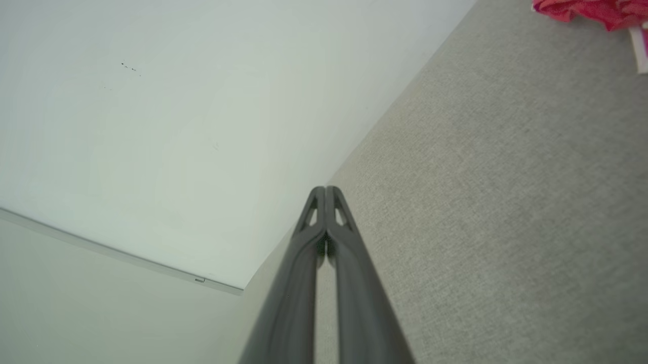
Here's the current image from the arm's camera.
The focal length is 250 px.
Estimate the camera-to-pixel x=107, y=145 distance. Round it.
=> 68 cm
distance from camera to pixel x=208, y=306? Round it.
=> 103 cm
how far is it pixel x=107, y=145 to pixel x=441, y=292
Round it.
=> 88 cm
